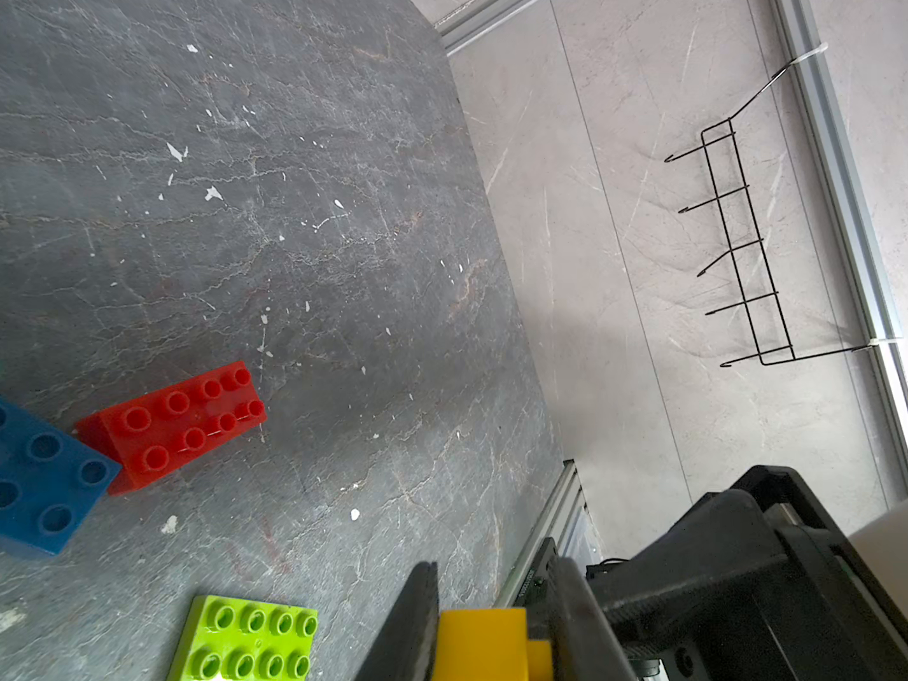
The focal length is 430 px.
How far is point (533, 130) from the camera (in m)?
0.73
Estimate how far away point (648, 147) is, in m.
0.67
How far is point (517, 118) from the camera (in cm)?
73.3
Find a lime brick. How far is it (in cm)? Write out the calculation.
Position in the image: (247, 641)
Edges: (179, 641), (309, 658)
Span in the image = √((309 − 179)² + (658 − 641)²) = 131 px
True span ≈ 6.0 cm
Distance from the camera = focal length × true span ÷ span in the image = 430 × 6.0 ÷ 131 = 19.7 cm
